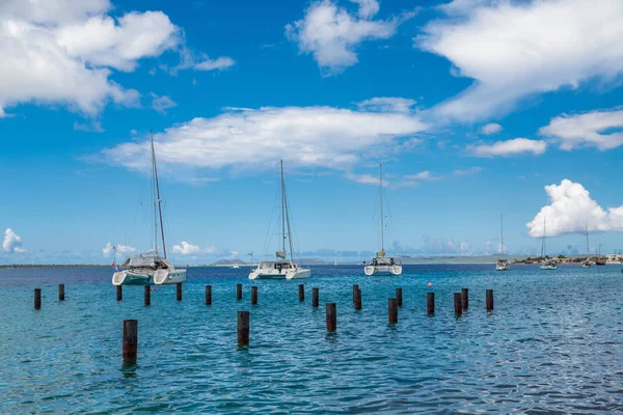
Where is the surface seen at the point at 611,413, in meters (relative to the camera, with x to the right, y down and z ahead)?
(7.83, 5.39, 14.16)

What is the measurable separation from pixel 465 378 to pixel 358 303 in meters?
23.0

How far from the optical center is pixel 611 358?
2156 centimetres

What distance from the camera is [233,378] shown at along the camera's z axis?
18.9 m

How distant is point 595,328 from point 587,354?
30.0 feet

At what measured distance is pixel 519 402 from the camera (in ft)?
50.3

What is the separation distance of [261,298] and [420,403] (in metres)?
44.3

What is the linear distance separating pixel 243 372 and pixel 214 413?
4909 millimetres

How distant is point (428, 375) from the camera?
1883cm

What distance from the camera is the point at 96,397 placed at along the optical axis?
1644 centimetres

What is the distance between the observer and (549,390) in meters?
16.5

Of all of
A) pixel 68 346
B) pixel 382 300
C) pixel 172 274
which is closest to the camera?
pixel 68 346

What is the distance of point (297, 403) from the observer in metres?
15.6

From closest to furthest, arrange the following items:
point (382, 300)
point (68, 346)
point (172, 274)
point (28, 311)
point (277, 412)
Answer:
point (277, 412), point (68, 346), point (28, 311), point (382, 300), point (172, 274)

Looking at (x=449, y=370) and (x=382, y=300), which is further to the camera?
(x=382, y=300)

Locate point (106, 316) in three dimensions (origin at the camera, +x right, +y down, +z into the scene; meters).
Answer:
(-14.94, 7.98, 39.47)

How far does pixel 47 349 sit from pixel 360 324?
56.3 ft

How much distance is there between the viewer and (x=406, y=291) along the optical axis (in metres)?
69.2

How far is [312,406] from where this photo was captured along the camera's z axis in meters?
15.3

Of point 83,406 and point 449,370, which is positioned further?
point 449,370

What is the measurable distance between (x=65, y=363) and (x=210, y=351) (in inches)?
231

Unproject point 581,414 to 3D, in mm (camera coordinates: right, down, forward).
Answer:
(7057, 5405, 14133)

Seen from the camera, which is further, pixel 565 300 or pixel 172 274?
pixel 172 274
